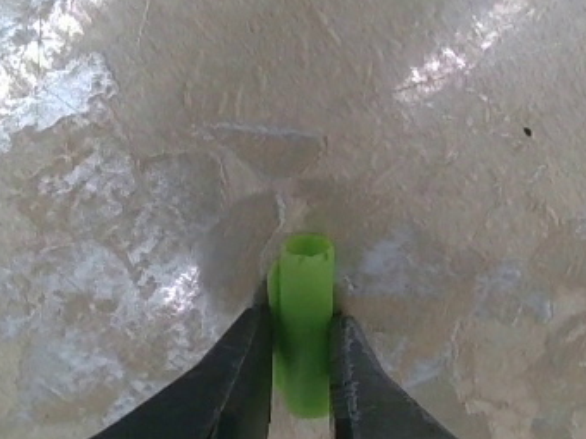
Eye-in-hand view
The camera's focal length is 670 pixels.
Between the surface at [359, 123] and the green marker @ [304, 274], what's the distance? Reply in plain English.
Just about 3.2 cm.
So how far away from us is the green marker @ [304, 274] in this picture? Reply in plain English.
I'd estimate 13.7 cm.
Give me the depth of the surface at [497, 52]. Reply in plain English.
It's 12.4 cm away.
I'd like the distance from the camera to the surface at [495, 265]. Reply in plain English.
About 14.5 cm from the camera.
